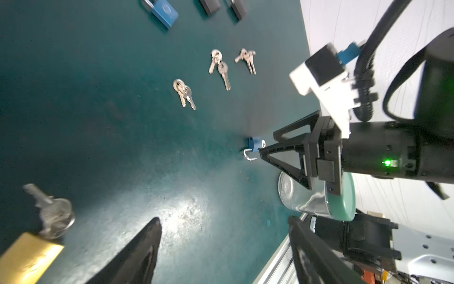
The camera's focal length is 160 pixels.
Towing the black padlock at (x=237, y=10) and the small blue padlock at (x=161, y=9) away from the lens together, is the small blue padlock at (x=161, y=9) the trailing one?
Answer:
Yes
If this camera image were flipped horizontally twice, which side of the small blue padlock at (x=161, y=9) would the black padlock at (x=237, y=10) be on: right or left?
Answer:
Right
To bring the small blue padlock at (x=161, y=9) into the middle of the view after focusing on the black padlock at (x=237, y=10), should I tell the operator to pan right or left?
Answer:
Left
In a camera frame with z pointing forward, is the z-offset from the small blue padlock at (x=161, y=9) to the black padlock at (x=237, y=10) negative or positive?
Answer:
Positive
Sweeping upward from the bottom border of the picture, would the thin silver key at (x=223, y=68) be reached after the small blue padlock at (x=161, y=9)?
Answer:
No
